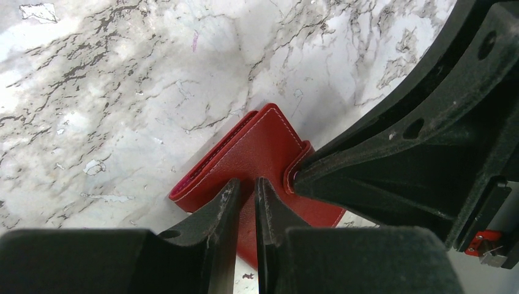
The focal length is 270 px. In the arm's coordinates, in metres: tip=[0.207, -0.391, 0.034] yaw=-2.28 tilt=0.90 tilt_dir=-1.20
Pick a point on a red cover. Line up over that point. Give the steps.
Red cover: at (262, 150)
Where the gripper would land: (233, 176)
Gap right in the picture ≈ 0.013 m
Gap up in the picture ≈ 0.017 m
Picture right, in the arm's axes = (cos(yaw), sin(yaw)) = (cos(-2.28), sin(-2.28)) = (-0.651, -0.759)
Picture up, in the arm's axes = (-sin(yaw), cos(yaw)) = (0.759, -0.651)
Move = gap right × picture right + gap up × picture up = 0.013 × (-0.651, -0.759) + 0.017 × (0.759, -0.651) = (0.004, -0.021) m
New position = tip + move = (0.207, -0.391) + (0.004, -0.021) = (0.211, -0.412) m
Length of the move = √(0.004² + (-0.021)²) = 0.021 m
Lined up before the move (within 0.02 m)? 0.021 ≥ 0.02, so no
